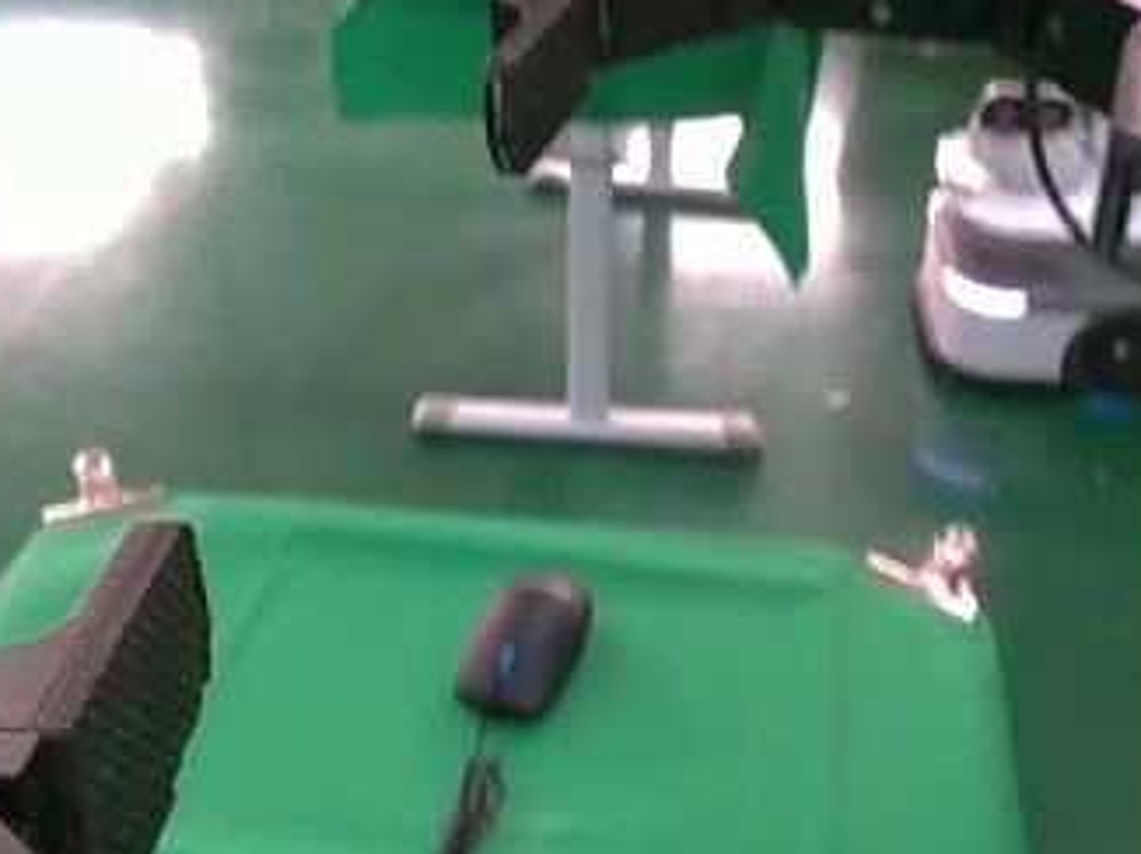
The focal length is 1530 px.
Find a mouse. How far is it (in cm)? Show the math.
Pixel: (530, 631)
Endpoints: (494, 718), (555, 576)
Apparent size = √((555 - 494)² + (718 - 576)²) = 155 px
Actual size ≈ 8.9 cm
Distance from the camera = focal length × actual size / apparent size = 1530 × 8.9 / 155 = 87.9 cm
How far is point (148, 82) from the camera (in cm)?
370.1
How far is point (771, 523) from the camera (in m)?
2.189
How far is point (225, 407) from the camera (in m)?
2.439
